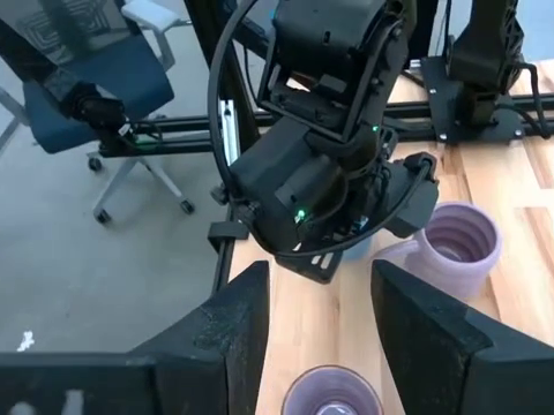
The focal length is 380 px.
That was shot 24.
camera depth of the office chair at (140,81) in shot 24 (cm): 136.4
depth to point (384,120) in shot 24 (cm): 57.9
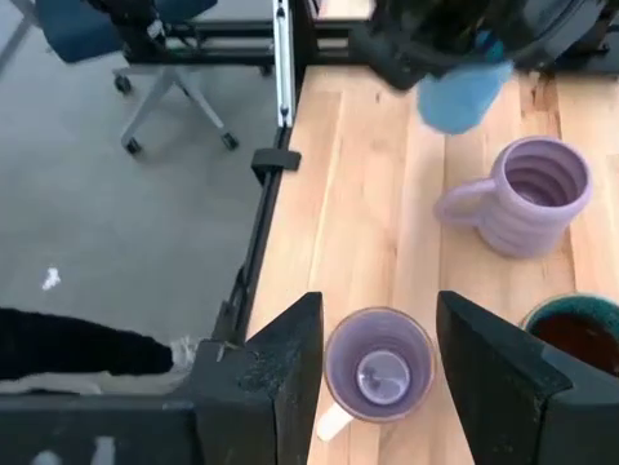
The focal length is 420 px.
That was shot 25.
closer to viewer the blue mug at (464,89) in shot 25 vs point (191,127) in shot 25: blue mug at (464,89) in shot 25
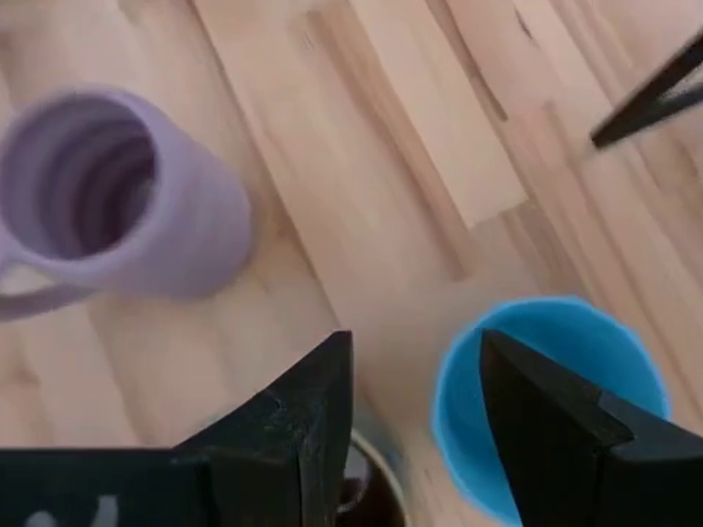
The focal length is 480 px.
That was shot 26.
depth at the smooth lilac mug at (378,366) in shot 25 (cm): 40.0
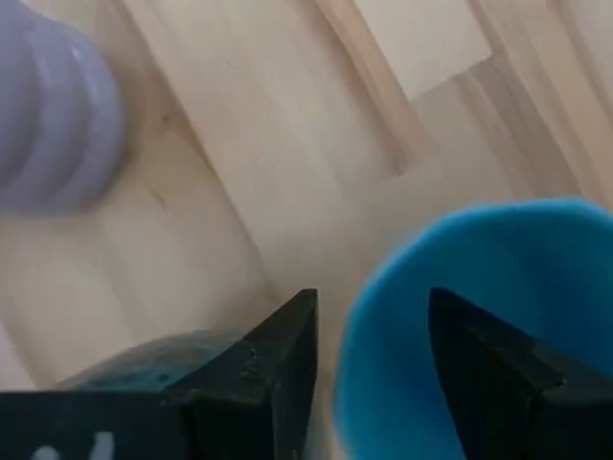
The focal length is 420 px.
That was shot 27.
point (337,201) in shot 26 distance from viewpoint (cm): 29.3
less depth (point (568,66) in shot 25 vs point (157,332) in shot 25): point (568,66) in shot 25
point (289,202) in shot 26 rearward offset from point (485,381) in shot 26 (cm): 19.7
